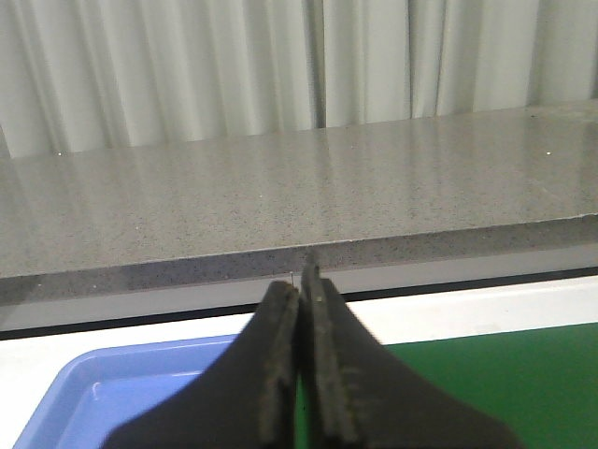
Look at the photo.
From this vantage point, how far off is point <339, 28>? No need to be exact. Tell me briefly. Looks like 109 centimetres.
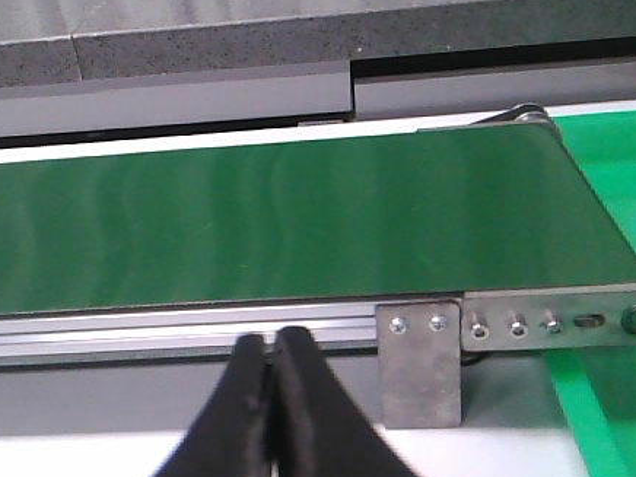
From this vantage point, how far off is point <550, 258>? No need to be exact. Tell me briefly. Looks like 31 centimetres.
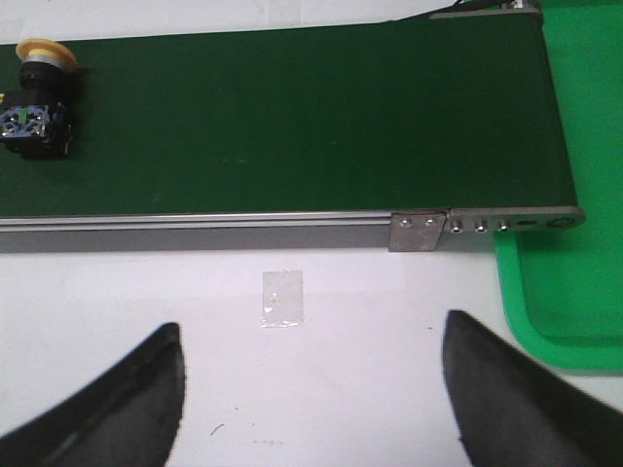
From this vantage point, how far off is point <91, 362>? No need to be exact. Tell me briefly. Looks like 35 centimetres.
